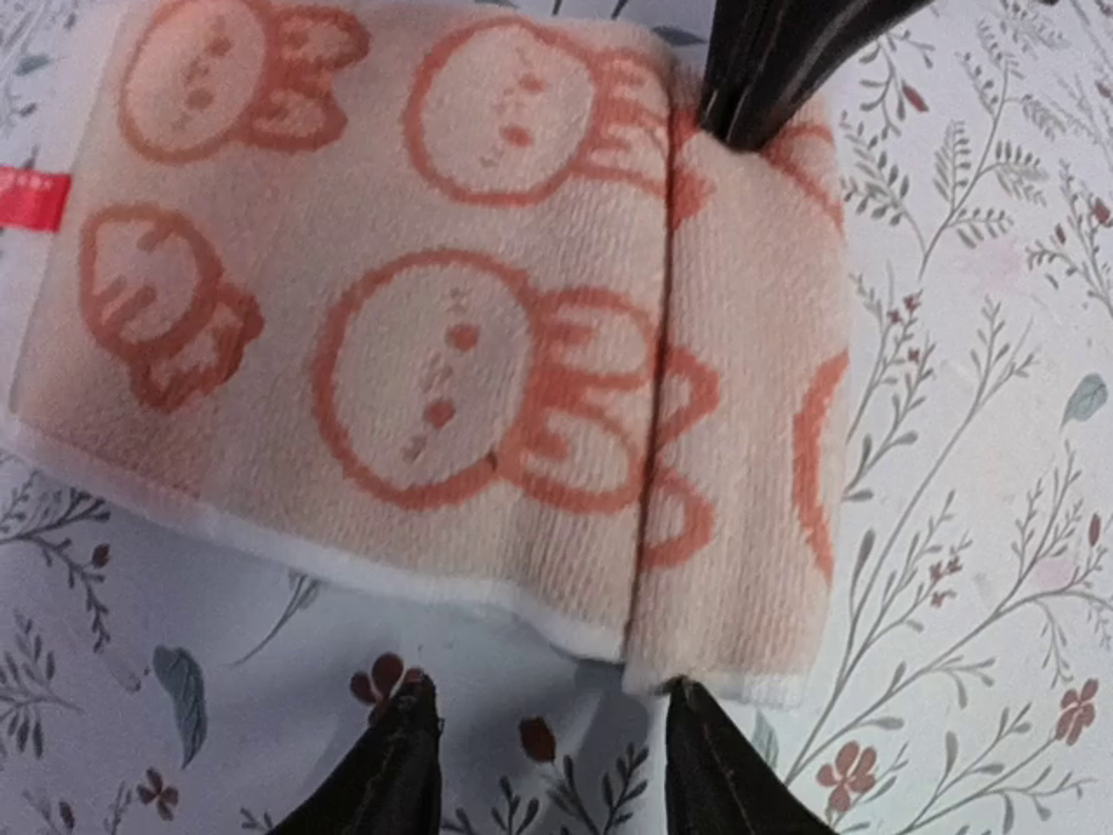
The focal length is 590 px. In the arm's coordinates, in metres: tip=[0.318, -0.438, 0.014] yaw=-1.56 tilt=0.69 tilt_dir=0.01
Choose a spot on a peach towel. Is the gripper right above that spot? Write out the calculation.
Peach towel: at (419, 312)
Spot straight below the gripper: (553, 696)
Offset right in the image: about -0.024 m
Offset up in the image: about 0.070 m
Image right, in the arm's axes = (cos(yaw), sin(yaw)) = (cos(-1.56), sin(-1.56)) = (0.011, -1.000)
Image up, in the arm's axes = (-sin(yaw), cos(yaw)) = (1.000, 0.011)
Move = offset right * image right + offset up * image up = -0.024 * (0.011, -1.000) + 0.070 * (1.000, 0.011) = (0.070, 0.025) m
Goal = tip + move = (0.318, -0.438) + (0.070, 0.025) = (0.388, -0.413) m
Distance to move = sqrt(0.070^2 + 0.025^2) = 0.074 m
Lined up (within 0.02 m)? 0.074 >= 0.02, so no
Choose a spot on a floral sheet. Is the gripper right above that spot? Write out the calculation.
Floral sheet: at (183, 686)
Spot straight below the gripper: (553, 696)
Offset right in the image: about -0.080 m
Offset up in the image: about -0.006 m
Image right, in the arm's axes = (cos(yaw), sin(yaw)) = (cos(-1.56), sin(-1.56)) = (0.011, -1.000)
Image up, in the arm's axes = (-sin(yaw), cos(yaw)) = (1.000, 0.011)
Move = offset right * image right + offset up * image up = -0.080 * (0.011, -1.000) + (-0.006) * (1.000, 0.011) = (-0.007, 0.080) m
Goal = tip + move = (0.318, -0.438) + (-0.007, 0.080) = (0.311, -0.358) m
Distance to move = sqrt((-0.007)^2 + 0.080^2) = 0.080 m
Lined up (within 0.02 m)? 0.080 >= 0.02, so no
